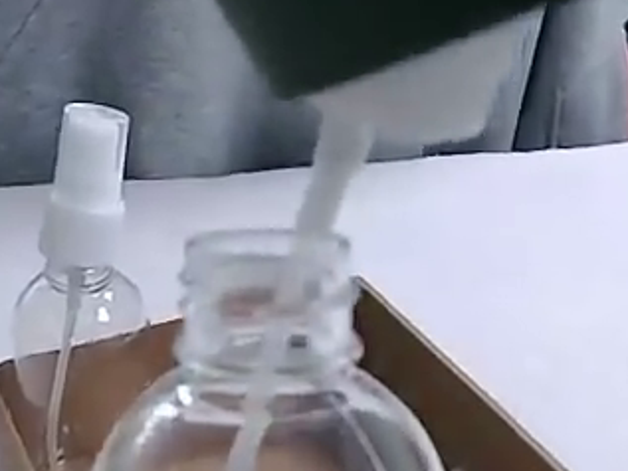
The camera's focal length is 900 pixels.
### Find the depth of the surface at (518, 198). Give it in inches. Format: JSON
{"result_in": 18.4}

### The surface at (48, 40) — depth (inches)? Format: JSON
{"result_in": 18.5}

### Guess how far the surface at (432, 282) is from the lens. Give it in inches. Format: JSON
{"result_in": 15.8}

### Please compute the straight-line distance between the surface at (193, 190) and the surface at (191, 109). Give it in inches. Format: JSON
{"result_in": 2.1}

### the camera and the surface at (193, 190) more than 8.1 inches apart? Format: JSON
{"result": true}

### camera to the surface at (458, 242) distance pls
Give it in inches. Format: JSON
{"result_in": 16.9}

